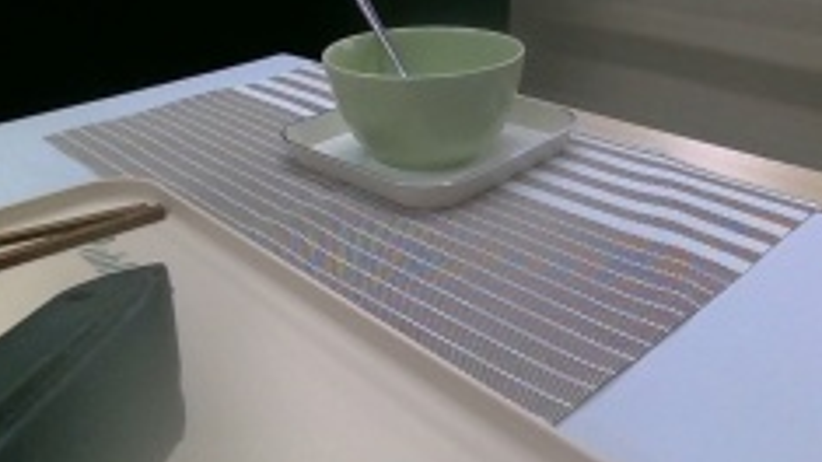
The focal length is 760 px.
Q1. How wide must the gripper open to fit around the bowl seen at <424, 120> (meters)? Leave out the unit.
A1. 0.099

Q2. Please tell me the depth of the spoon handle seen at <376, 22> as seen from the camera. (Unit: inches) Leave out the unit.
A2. 19.6

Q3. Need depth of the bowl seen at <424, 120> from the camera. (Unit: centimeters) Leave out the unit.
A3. 41.9

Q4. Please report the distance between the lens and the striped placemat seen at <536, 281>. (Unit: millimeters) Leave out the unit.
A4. 347

